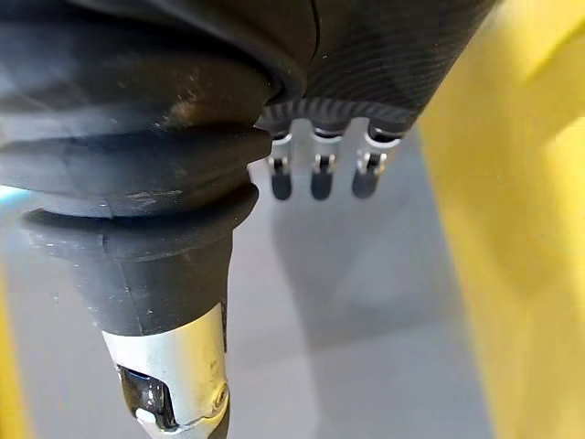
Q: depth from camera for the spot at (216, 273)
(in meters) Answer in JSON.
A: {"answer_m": 0.067}
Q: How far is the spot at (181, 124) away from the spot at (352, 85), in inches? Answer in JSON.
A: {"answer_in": 1.8}
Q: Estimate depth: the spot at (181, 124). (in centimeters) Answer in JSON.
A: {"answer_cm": 4.5}
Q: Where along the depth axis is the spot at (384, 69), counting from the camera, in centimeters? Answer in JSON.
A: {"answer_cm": 6.5}
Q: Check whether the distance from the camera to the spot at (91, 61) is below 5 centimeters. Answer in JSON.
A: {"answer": true}
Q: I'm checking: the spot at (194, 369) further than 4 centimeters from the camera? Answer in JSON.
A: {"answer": true}
